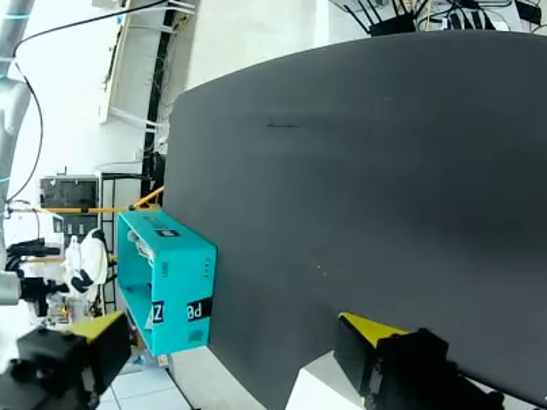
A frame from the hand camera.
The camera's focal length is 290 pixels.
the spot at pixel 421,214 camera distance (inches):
12
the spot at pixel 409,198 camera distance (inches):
13
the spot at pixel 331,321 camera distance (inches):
16
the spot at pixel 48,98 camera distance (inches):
88
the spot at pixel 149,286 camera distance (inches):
37
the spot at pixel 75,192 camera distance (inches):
93
